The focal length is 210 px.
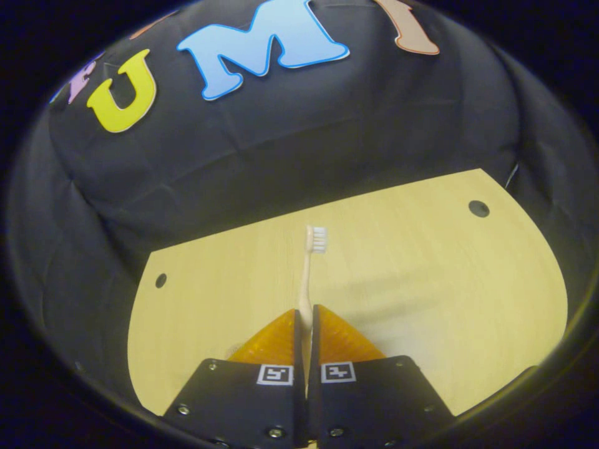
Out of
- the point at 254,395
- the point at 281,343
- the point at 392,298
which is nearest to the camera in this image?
the point at 254,395

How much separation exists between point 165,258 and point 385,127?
0.877 metres

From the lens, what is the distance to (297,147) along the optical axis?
0.483m

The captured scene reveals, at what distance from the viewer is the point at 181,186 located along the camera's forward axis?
1.830 ft

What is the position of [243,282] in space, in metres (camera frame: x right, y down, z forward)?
(-0.130, 0.148, 0.444)

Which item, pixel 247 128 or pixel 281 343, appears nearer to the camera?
pixel 281 343

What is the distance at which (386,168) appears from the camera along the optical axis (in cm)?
52.9

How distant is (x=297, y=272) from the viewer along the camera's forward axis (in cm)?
40.9

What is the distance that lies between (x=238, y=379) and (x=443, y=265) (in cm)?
37.6

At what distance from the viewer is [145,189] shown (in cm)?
56.7

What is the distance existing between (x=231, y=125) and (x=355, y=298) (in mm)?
508

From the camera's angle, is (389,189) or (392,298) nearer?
(392,298)

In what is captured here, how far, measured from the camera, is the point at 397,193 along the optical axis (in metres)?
0.481

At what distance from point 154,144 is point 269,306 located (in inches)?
23.18

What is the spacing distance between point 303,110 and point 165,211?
1.914 feet

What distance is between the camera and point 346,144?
18.77 inches

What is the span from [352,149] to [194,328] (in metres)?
0.634

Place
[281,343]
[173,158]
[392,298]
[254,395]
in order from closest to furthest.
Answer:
[254,395], [281,343], [392,298], [173,158]

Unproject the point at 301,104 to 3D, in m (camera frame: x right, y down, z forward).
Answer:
(0.005, -0.314, 0.398)

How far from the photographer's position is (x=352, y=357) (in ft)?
0.244

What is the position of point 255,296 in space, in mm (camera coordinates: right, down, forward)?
(-93, 169, 400)

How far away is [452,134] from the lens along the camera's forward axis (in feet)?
1.424
